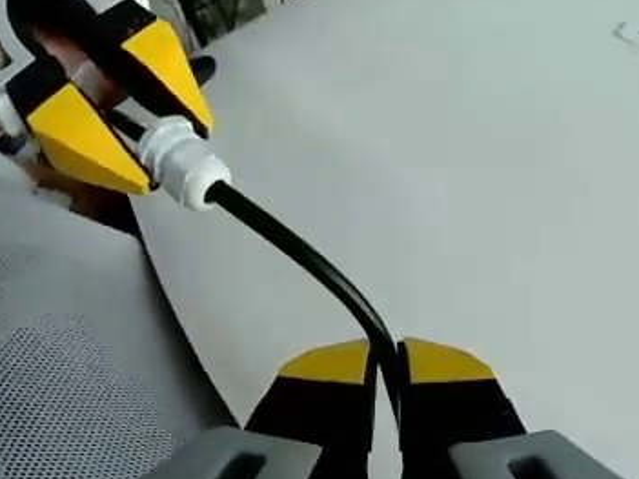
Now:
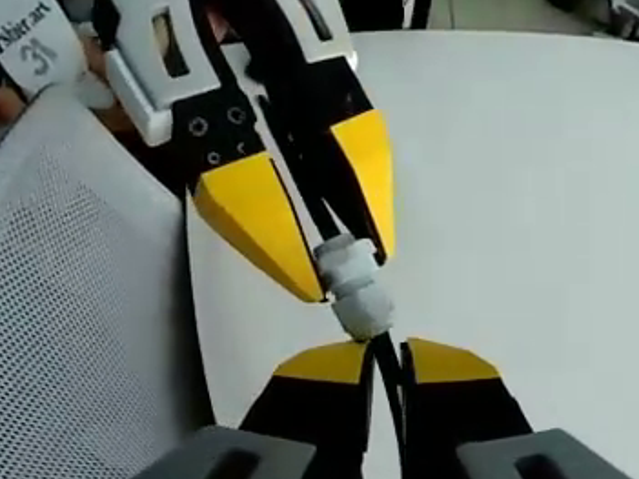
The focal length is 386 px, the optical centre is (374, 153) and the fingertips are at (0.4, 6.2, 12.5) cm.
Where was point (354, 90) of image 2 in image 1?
[141, 15]
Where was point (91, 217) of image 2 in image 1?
[59, 277]
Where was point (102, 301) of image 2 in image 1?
[91, 338]
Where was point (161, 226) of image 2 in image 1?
[124, 261]
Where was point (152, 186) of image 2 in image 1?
[106, 233]
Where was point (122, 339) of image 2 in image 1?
[120, 362]
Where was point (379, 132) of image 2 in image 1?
[168, 35]
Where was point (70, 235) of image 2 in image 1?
[44, 298]
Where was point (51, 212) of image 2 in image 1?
[22, 285]
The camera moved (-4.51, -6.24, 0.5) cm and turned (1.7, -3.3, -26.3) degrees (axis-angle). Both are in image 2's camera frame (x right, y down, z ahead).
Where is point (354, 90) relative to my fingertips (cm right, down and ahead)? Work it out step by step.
Same point in image 1: (141, 15)
Lens distortion: too large to triangulate
Estimated depth ≈ 13.2 cm
Right of the camera = (x - centre x) · depth / focal length = (354 - 374) · 13.2 / 386 = -0.7 cm
Down from the camera = (y - centre y) · depth / focal length = (90 - 153) · 13.2 / 386 = -2.2 cm
Offset = (right, down, depth) - fingertips = (-0.7, -2.2, 13.2) - (0.4, 6.2, 12.5) = (-1.1, -8.4, 0.7) cm
If I closed now, would that point be between the fingertips? no
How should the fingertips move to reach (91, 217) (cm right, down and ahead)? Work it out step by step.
Same point in image 1: (59, 277)
Lens distortion: too large to triangulate
Estimated depth ≈ 21.6 cm
Right of the camera ≈ -20.0 cm
Down from the camera ≈ 4.5 cm
Offset = (right, down, depth) - fingertips = (-20.0, 4.5, 21.6) - (0.4, 6.2, 12.5) = (-20.4, -1.7, 9.1) cm
If I closed now, would that point be between the fingertips? no
